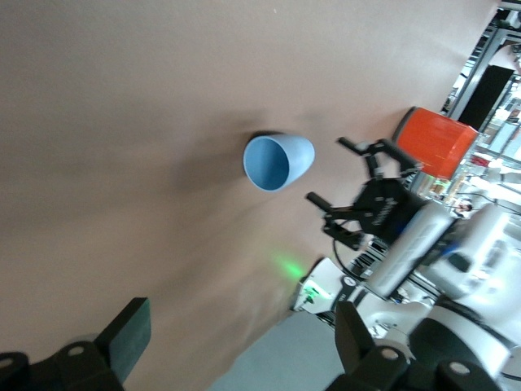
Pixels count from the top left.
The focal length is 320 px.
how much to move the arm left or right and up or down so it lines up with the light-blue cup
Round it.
3cm right / 10cm up.
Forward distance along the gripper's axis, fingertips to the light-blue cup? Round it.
35cm.
